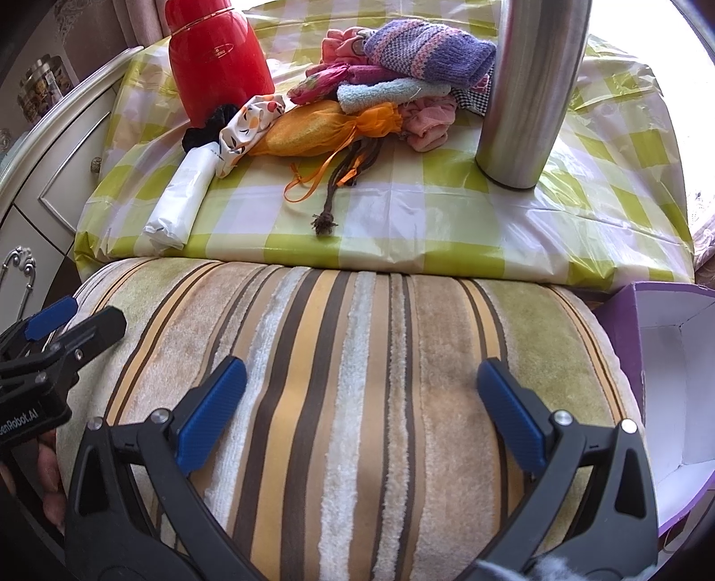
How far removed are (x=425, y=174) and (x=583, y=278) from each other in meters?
0.154

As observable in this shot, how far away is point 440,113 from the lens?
7.99 inches

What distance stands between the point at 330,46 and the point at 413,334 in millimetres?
358

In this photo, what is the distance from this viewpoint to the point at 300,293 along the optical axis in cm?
14.9

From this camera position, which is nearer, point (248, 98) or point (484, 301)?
point (484, 301)

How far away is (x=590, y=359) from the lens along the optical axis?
3.85 inches

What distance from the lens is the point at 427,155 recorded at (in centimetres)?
22.5

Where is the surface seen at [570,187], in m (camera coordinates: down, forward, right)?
(-0.088, 0.200, 0.202)

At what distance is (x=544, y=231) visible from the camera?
6.98 inches

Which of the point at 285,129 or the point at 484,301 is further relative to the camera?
the point at 285,129

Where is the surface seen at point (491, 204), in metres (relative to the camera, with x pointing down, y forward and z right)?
(-0.057, 0.193, 0.102)

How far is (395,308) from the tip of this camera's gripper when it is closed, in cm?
2.8

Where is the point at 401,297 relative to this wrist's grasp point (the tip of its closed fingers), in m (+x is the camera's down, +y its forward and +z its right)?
(-0.026, 0.016, 0.020)

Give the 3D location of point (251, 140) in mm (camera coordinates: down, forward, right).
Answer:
(-134, 229, -107)

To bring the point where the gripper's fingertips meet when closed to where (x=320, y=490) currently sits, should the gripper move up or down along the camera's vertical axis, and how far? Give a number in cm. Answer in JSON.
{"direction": "down", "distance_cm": 3.3}

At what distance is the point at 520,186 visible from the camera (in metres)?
0.194

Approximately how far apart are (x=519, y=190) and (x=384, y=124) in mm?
126

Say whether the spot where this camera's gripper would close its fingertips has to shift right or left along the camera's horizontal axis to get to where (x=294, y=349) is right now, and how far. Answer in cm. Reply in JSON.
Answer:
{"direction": "left", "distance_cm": 3.1}

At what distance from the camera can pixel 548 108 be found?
0.128 metres

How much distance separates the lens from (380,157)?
0.744ft

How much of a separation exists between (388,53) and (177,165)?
28.2 cm

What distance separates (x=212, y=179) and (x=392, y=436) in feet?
0.911

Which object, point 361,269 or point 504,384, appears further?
point 361,269

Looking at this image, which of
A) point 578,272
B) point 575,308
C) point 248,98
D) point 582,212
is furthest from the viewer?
point 248,98

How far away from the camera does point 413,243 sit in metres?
0.181

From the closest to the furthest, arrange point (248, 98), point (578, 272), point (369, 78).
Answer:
point (578, 272), point (369, 78), point (248, 98)
